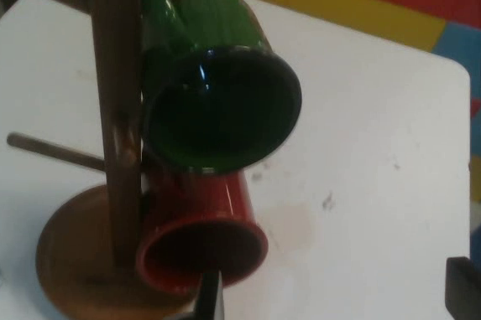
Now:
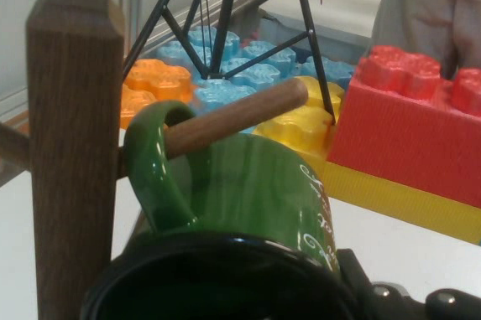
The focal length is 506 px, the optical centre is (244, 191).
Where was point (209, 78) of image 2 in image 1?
out of view
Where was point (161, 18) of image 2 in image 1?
out of view
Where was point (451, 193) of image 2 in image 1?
[409, 4]
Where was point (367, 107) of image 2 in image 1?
out of view
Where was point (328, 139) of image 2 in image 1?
out of view
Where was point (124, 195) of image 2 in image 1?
hidden
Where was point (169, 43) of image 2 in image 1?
out of view
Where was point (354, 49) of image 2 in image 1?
out of view
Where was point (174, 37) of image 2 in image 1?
out of view
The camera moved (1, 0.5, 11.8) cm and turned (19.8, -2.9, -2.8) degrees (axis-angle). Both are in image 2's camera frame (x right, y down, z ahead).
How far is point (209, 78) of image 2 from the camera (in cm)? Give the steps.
Match in image 1: out of view, so can't triangulate
Depth ≈ 104.2 cm
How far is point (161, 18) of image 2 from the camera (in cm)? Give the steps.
Match in image 1: out of view, so can't triangulate
Depth ≈ 116.6 cm
